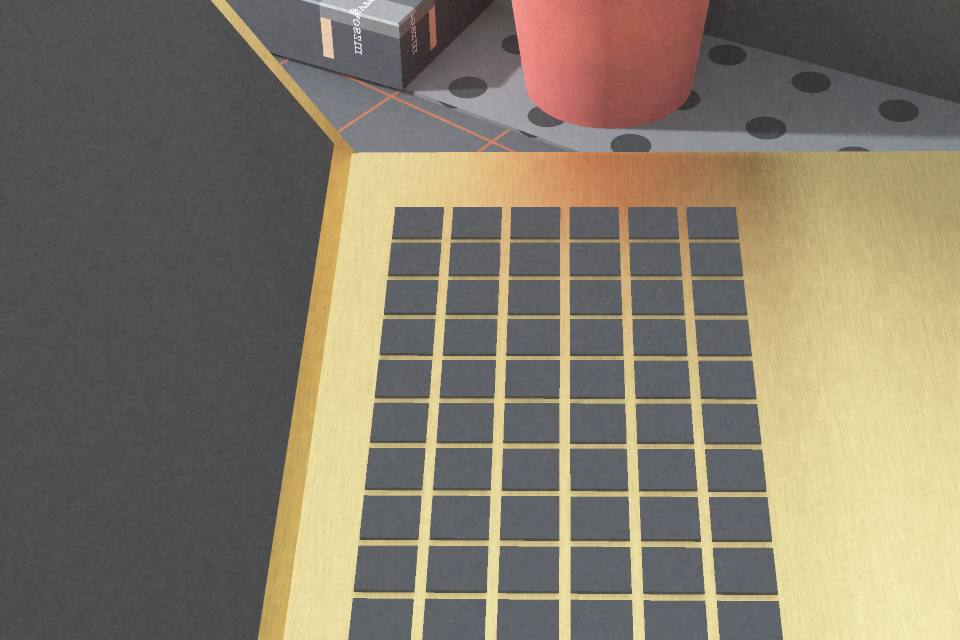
depth separation pixel (624, 545) to pixel (252, 111): 3.6 in
depth separation pixel (871, 580) to pixel (360, 162): 6.0 in
camera range to pixel (631, 442): 22.3 in
distance from camera to pixel (274, 536): 20.9 in
pixel (325, 633) camera distance: 20.3 in
distance pixel (325, 633) to pixel (624, 545): 3.3 in
